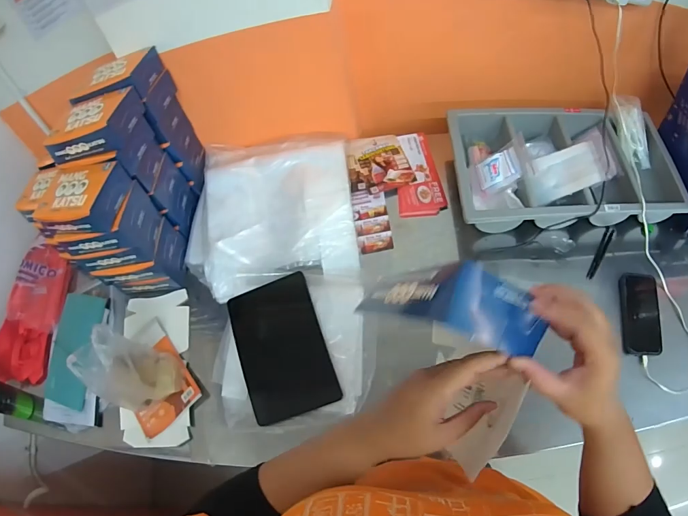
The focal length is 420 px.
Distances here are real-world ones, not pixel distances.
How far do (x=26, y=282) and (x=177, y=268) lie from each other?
0.48m

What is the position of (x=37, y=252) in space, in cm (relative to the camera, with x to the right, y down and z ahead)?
(-84.2, -2.2, 91.0)

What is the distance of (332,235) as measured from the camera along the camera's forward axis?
802 millimetres

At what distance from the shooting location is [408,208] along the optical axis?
2.740 ft

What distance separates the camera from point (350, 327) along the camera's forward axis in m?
0.73

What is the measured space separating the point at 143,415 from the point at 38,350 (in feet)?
1.24

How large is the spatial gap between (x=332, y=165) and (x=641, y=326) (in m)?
0.69

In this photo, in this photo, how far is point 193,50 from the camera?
0.72m

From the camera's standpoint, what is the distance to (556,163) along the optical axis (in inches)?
28.80

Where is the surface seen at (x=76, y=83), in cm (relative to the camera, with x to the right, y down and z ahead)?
(-57.1, -36.3, 68.9)

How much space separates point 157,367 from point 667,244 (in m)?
1.11

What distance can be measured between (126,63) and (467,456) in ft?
2.67

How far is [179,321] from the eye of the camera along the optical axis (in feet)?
2.64

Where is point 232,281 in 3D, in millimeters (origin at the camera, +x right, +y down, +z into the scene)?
(-222, 45, 810)

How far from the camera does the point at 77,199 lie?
592 millimetres

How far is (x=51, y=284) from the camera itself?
871 millimetres

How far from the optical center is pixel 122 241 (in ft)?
2.17

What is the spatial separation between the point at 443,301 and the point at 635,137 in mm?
732
